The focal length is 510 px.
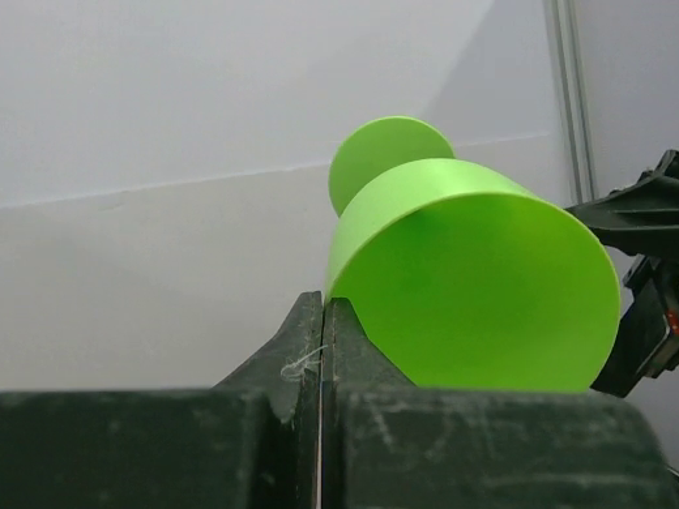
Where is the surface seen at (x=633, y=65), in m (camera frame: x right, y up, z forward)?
(0.437, 0.281, 0.758)

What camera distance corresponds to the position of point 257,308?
1.917ft

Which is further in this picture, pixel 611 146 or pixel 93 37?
pixel 611 146

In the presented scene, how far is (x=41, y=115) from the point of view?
47.6cm

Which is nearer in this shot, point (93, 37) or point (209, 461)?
point (209, 461)

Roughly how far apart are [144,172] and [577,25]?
2.338 ft

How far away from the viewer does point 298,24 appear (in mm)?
611

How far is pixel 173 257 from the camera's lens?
0.54m

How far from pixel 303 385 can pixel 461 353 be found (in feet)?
0.35

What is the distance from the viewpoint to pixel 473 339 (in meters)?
0.18

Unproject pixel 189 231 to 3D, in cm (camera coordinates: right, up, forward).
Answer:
(-16.1, 2.5, 54.6)

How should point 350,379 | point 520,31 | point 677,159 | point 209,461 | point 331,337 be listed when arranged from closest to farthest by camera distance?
point 209,461 < point 350,379 < point 331,337 < point 677,159 < point 520,31

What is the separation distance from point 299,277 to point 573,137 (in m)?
0.53

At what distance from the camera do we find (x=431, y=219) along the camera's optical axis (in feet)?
0.63

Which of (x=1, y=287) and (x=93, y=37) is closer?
(x=1, y=287)

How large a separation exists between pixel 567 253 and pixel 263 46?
1.721 feet

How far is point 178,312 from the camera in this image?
0.54 m

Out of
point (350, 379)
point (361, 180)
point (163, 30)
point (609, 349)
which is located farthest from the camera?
point (163, 30)

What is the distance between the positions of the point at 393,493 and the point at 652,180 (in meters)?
0.32

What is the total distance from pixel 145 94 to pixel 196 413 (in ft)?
1.82

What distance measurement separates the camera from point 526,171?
31.66 inches

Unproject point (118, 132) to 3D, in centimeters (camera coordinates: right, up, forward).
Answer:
(-22.5, 12.4, 51.1)

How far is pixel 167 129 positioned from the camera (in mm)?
535
